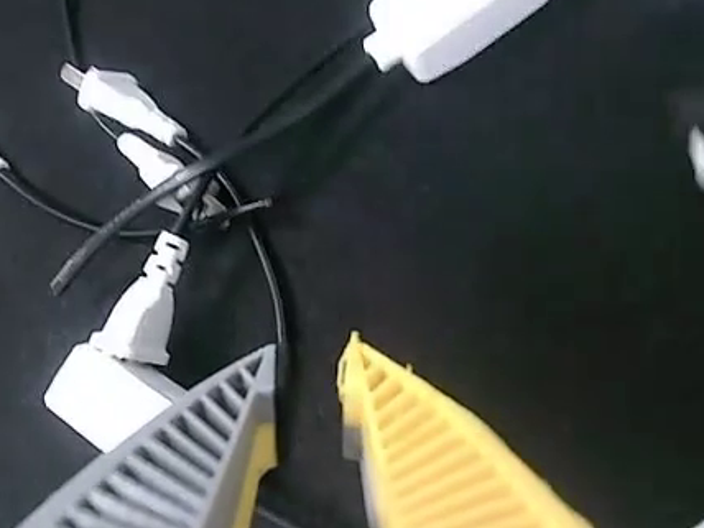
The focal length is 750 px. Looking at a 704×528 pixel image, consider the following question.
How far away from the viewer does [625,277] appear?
7.84 inches

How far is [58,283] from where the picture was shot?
24.0 cm

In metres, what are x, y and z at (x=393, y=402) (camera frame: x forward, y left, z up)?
(0.107, -0.006, -0.020)

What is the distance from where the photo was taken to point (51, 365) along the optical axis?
24.8 centimetres

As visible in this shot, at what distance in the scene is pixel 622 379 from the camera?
192mm

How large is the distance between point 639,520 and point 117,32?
24.4 cm

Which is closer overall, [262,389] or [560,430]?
[262,389]

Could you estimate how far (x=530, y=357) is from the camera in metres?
0.20

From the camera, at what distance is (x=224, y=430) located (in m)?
0.10

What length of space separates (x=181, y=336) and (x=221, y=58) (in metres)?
0.10

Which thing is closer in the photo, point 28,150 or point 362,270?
point 362,270

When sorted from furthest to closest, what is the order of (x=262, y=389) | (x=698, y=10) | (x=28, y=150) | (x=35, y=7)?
1. (x=35, y=7)
2. (x=28, y=150)
3. (x=698, y=10)
4. (x=262, y=389)

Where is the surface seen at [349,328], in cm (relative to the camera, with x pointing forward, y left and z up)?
(21.9, 0.1, -1.9)

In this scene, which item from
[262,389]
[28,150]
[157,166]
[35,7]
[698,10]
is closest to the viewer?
[262,389]

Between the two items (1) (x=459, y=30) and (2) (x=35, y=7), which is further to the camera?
(2) (x=35, y=7)

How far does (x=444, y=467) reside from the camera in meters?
0.10

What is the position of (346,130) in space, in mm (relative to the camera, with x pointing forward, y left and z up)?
(240, 2, 43)

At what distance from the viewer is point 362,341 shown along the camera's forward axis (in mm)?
216

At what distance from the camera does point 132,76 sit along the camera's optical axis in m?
0.27

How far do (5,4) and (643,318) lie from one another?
0.929 feet

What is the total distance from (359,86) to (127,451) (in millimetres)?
172

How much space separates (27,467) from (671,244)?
8.02 inches
